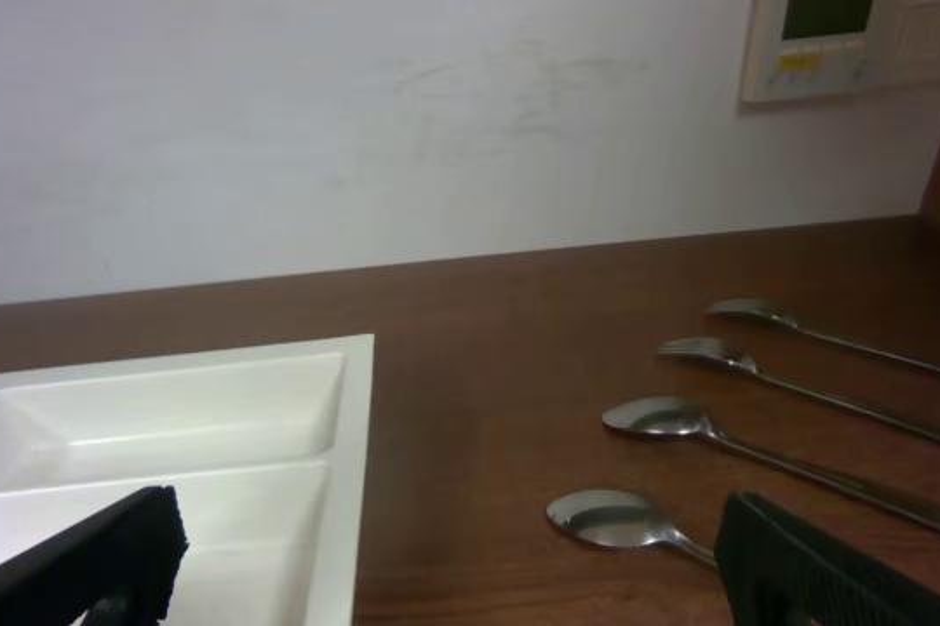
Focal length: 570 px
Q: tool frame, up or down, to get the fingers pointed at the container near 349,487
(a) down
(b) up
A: (a) down
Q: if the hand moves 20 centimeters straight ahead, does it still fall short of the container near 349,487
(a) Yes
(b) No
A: (b) No
